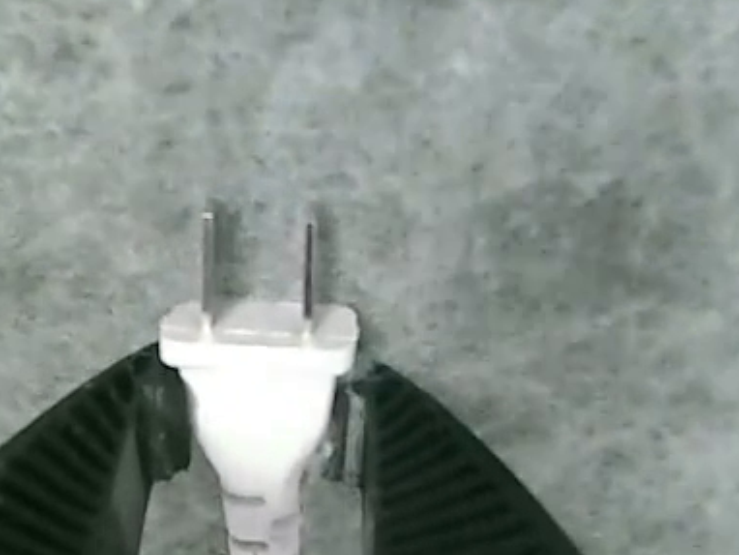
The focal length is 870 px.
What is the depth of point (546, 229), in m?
0.109
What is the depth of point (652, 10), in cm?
9.7
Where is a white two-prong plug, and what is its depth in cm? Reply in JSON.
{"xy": [260, 362], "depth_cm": 10.9}
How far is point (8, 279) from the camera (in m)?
0.118
